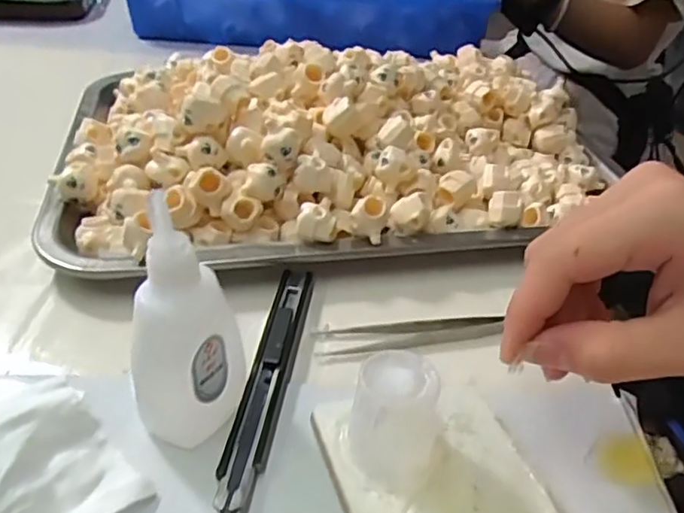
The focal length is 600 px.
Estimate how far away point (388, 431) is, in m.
0.196
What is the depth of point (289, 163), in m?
0.350
